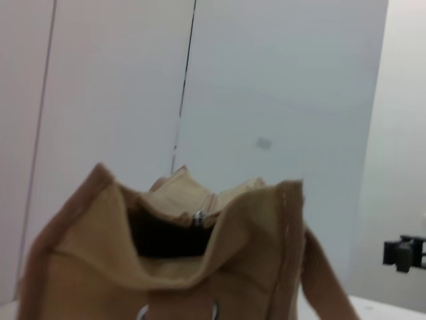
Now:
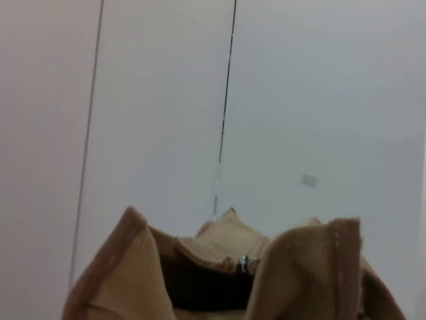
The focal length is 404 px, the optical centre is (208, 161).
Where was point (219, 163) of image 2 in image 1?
[178, 124]
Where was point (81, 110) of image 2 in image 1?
[36, 64]
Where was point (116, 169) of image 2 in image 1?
[72, 127]
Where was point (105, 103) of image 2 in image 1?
[61, 58]
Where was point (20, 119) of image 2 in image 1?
out of view
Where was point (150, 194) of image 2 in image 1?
[107, 153]
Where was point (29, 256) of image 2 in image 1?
out of view
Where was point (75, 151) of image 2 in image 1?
[30, 106]
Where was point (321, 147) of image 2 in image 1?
[277, 112]
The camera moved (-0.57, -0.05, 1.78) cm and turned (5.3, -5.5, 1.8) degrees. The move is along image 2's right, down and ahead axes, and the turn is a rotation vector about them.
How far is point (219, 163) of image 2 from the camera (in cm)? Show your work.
Same point in image 1: (178, 124)
Lens distortion: small
Corrected for the turn = (178, 124) rotated by (-5.3, 5.5, -1.8) degrees = (216, 162)
Disparity in x = 216 − 219 = -3 px, too small to triangulate
Depth ≈ 88.1 cm
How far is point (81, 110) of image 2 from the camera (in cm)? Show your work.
Same point in image 1: (36, 64)
Lens distortion: small
Corrected for the turn = (36, 64) rotated by (-5.3, 5.5, -1.8) degrees = (80, 110)
Disparity in x = 80 − 81 = -1 px, too small to triangulate
Depth ≈ 53.2 cm
